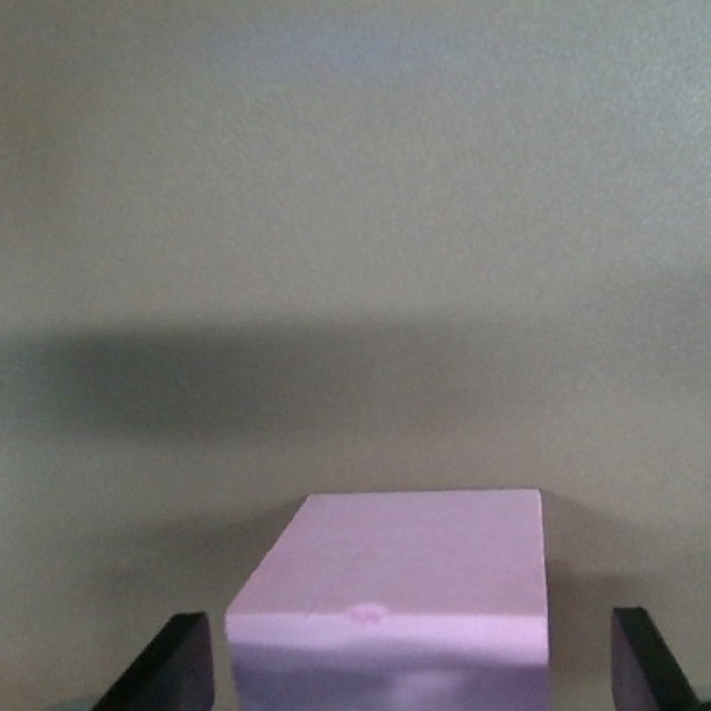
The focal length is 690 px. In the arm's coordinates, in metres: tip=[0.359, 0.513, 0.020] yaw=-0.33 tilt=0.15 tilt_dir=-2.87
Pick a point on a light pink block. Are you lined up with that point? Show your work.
Light pink block: at (403, 651)
Where the gripper would land: (414, 619)
Error right in the picture ≈ 0.006 m
Error up in the picture ≈ 0.019 m, ignoring height (the point only appears below the landing spot because of the viewpoint)
Picture right, in the arm's axes = (cos(yaw), sin(yaw)) = (cos(-0.33), sin(-0.33)) = (0.946, -0.324)
Picture up, in the arm's axes = (-sin(yaw), cos(yaw)) = (0.324, 0.946)
Move = error right · picture right + error up · picture up = 0.006 · (0.946, -0.324) + 0.019 · (0.324, 0.946) = (0.012, 0.016) m
Target = tip + move = (0.359, 0.513) + (0.012, 0.016) = (0.371, 0.529) m
Distance to move = √(0.012² + 0.016²) = 0.02000 m
Lined up (within 0.02 m)? 0.02000 ≥ 0.02, so no
